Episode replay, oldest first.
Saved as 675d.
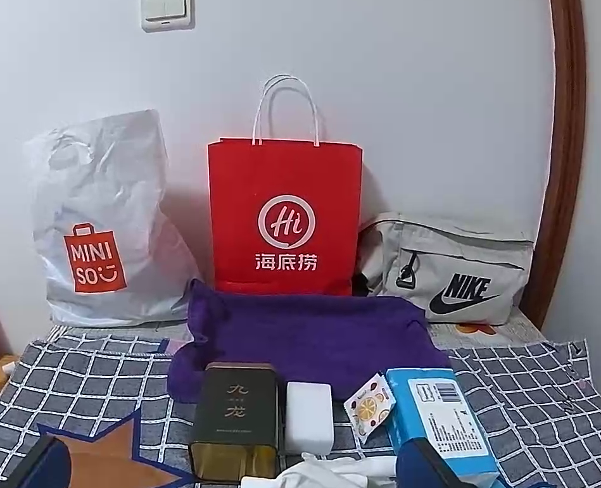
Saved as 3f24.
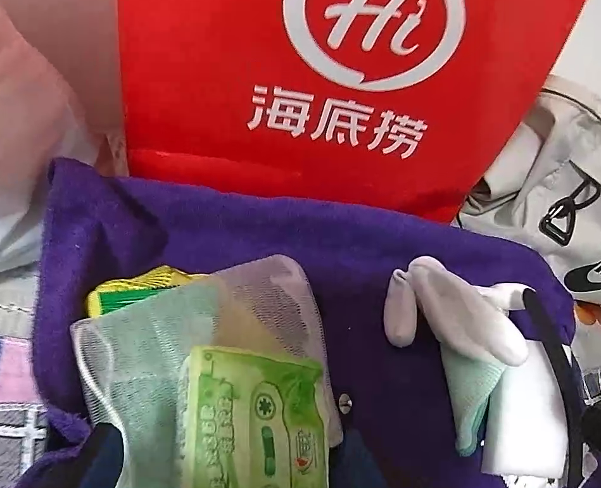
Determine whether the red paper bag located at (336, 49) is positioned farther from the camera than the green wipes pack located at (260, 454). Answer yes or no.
yes

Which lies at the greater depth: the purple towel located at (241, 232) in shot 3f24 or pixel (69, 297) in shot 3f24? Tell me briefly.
the purple towel located at (241, 232) in shot 3f24

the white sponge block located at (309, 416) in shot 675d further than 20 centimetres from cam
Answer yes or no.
yes

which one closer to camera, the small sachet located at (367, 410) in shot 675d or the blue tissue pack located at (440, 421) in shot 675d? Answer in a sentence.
It looks like the blue tissue pack is nearer.

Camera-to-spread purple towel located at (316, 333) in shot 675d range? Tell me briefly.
Estimated at 58.3 centimetres.

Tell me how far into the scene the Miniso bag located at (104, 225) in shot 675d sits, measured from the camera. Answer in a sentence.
The camera is 47.1 centimetres from the Miniso bag located at (104, 225) in shot 675d.

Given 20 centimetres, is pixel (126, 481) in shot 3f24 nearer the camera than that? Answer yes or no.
yes

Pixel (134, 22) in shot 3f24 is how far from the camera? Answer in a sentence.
It's roughly 14.6 centimetres from the lens.

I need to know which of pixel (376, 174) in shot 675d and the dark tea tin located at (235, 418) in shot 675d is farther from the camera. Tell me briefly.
Pixel (376, 174) in shot 675d, I'd say.

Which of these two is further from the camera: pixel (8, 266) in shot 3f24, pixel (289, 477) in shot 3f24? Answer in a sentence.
Pixel (8, 266) in shot 3f24 is further.

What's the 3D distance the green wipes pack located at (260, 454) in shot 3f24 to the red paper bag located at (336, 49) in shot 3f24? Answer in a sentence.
I get 17.3 centimetres.

